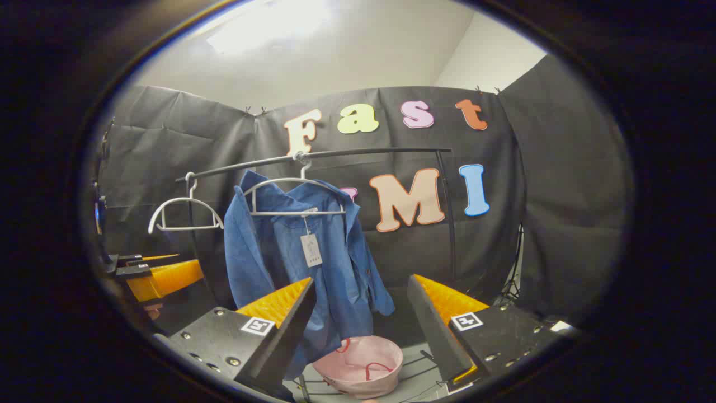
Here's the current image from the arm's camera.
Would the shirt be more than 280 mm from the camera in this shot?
Yes
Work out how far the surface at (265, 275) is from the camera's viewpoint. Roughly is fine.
288 mm
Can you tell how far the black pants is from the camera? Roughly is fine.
Can't see any black pants
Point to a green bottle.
No green bottle visible
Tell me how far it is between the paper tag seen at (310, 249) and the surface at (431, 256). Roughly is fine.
637 mm
